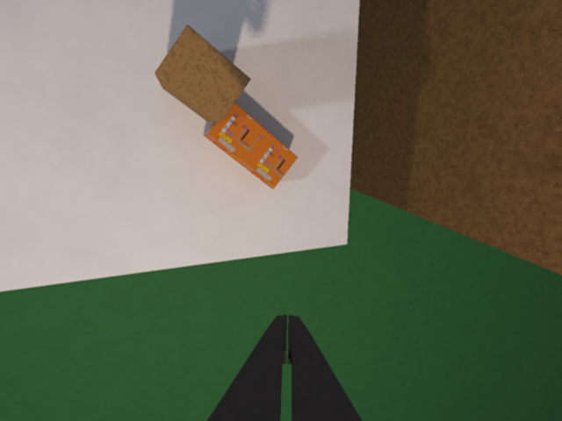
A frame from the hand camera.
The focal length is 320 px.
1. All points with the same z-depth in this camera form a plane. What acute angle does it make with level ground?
23 deg
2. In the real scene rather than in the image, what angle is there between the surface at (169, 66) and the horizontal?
0 deg
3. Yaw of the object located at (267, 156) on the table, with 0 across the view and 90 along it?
40 deg
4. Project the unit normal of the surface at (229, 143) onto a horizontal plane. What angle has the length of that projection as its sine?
0 deg
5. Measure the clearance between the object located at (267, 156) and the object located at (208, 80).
0.7 cm
